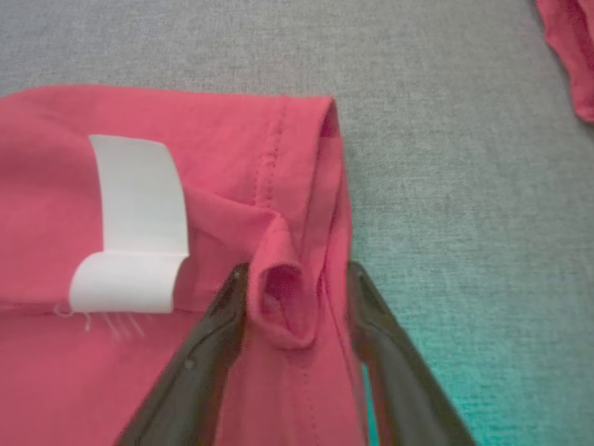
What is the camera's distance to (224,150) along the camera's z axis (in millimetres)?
105

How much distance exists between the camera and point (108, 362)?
0.094 m

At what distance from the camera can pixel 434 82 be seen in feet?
0.419

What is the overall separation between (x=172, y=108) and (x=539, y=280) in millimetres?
138

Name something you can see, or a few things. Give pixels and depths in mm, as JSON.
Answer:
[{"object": "white tag", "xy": [138, 223], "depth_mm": 95}]

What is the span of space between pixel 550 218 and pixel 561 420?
0.063 metres

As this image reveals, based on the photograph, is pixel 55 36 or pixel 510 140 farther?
pixel 55 36

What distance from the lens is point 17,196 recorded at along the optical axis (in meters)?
0.101

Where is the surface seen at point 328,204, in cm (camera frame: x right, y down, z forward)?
(1.1, -0.6, 10.4)

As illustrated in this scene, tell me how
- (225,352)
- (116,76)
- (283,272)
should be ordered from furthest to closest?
(116,76)
(283,272)
(225,352)

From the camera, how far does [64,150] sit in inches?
3.88

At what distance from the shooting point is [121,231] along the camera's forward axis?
9.5 cm

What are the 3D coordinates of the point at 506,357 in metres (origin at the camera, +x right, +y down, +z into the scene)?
(0.063, 0.041, 0.088)

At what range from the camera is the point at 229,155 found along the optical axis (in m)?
0.104

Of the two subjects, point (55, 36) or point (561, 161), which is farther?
point (55, 36)

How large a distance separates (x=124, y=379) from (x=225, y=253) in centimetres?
5.2

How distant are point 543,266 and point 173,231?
120 millimetres

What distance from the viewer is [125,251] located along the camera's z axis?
0.095m
